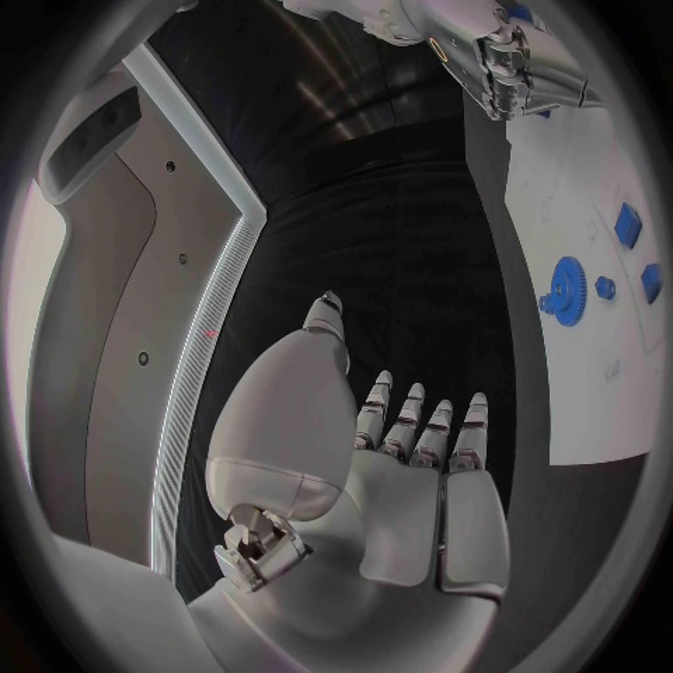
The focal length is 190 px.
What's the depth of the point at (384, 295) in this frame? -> 73.8 cm
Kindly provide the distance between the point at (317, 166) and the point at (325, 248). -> 60.4 cm
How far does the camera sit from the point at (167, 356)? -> 104.9 cm
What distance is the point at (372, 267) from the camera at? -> 80.6 cm
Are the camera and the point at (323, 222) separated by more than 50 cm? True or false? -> True
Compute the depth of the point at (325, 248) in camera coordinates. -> 99.6 cm
